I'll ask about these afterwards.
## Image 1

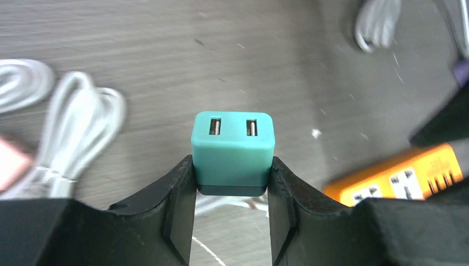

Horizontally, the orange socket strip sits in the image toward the right.
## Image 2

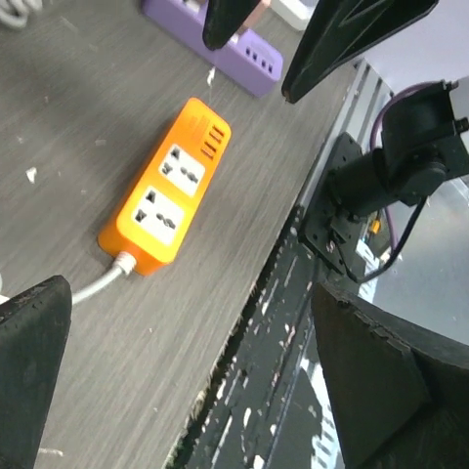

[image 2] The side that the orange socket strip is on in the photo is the left.
